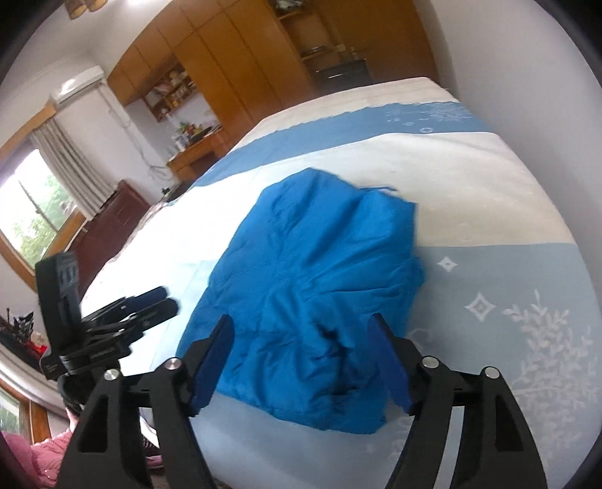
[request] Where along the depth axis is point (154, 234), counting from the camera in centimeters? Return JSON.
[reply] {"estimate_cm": 71.8}
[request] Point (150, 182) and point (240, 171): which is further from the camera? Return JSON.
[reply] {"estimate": "point (150, 182)"}
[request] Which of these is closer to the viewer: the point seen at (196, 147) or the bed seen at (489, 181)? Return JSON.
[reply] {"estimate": "bed"}
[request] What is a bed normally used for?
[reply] Sleeping and resting
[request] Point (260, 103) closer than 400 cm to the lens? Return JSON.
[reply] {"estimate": true}
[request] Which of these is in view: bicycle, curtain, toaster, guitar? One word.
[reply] Curtain
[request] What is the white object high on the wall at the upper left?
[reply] It is an air conditioner.
